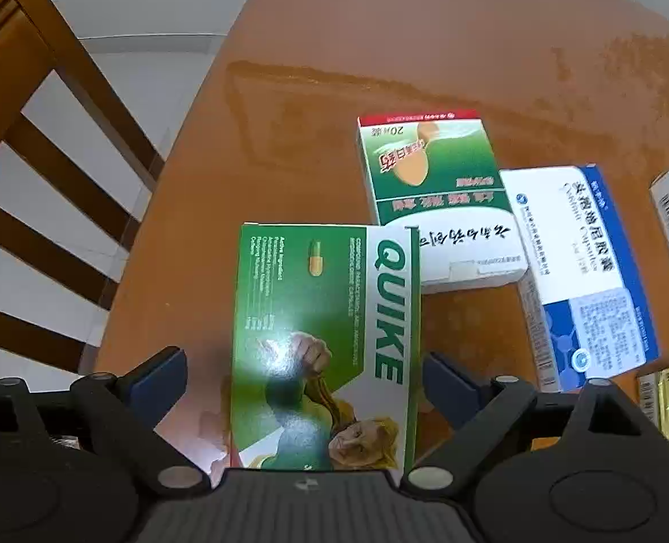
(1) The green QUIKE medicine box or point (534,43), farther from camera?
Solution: point (534,43)
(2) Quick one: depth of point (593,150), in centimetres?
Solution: 23.4 cm
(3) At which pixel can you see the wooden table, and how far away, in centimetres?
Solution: (378,36), 26.5 cm
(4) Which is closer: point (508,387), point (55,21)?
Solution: point (508,387)
